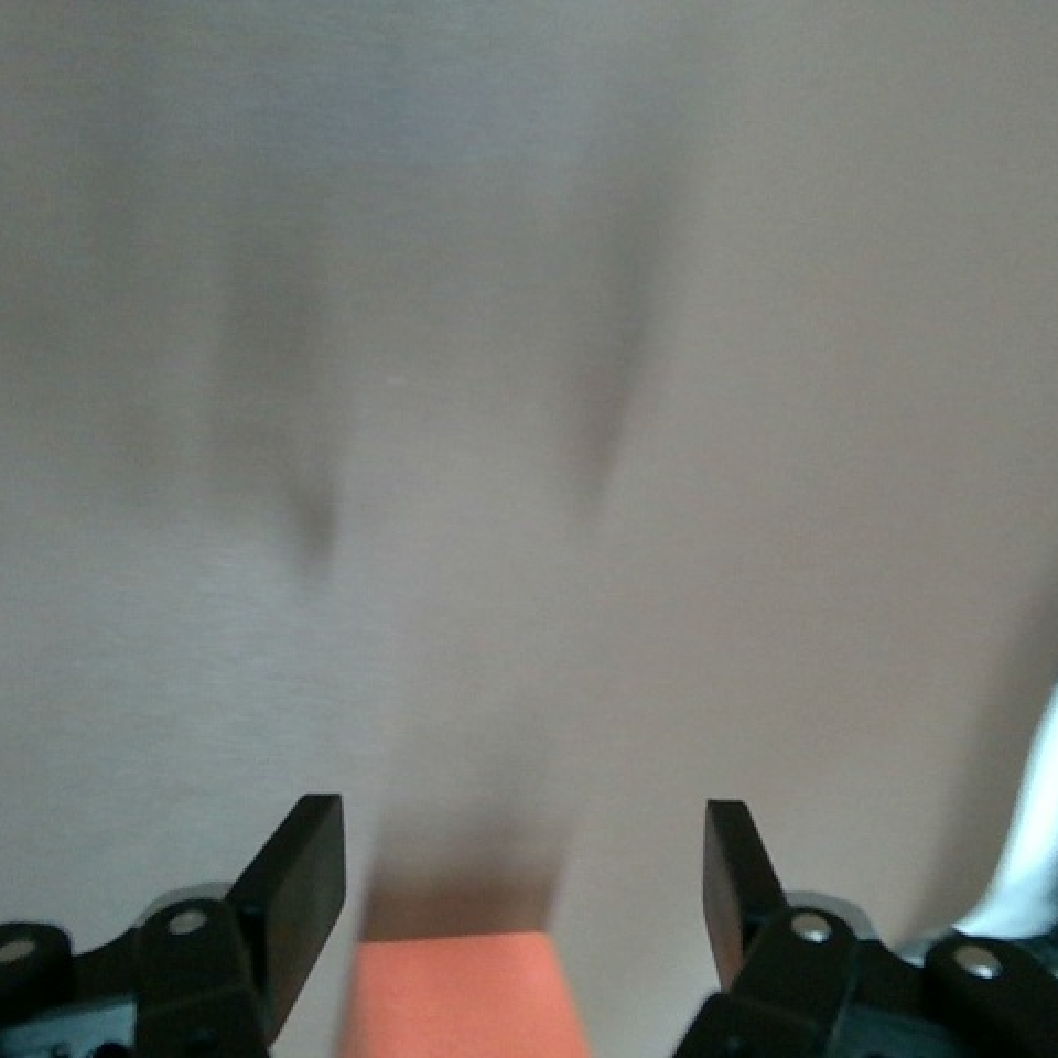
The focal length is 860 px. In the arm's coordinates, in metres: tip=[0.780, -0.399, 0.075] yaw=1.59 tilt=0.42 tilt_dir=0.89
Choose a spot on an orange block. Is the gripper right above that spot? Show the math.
Orange block: pixel (450, 997)
Going straight down, the gripper lands at: (447, 674)
Gap right in the image ~ -0.010 m
Gap up in the image ~ -0.092 m
Image right, in the arm's axes = (cos(yaw), sin(yaw)) = (cos(1.59), sin(1.59)) = (-0.019, 1.000)
Image up, in the arm's axes = (-sin(yaw), cos(yaw)) = (-1.000, -0.019)
Move = gap right * image right + gap up * image up = -0.010 * (-0.019, 1.000) + (-0.092) * (-1.000, -0.019) = (0.092, -0.008) m
Target = tip + move = (0.780, -0.399) + (0.092, -0.008) = (0.872, -0.407) m
Length of the move = sqrt(0.092**2 + (-0.008)**2) = 0.092 m
Lined up (within 0.02 m)? 0.092 >= 0.02, so no
